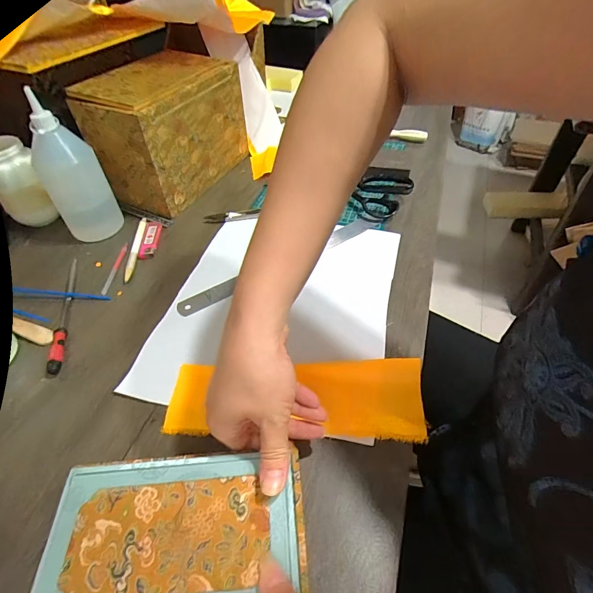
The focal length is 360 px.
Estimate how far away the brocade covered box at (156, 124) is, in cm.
61.0
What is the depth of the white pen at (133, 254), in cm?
53.0
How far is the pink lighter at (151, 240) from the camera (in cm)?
54.4
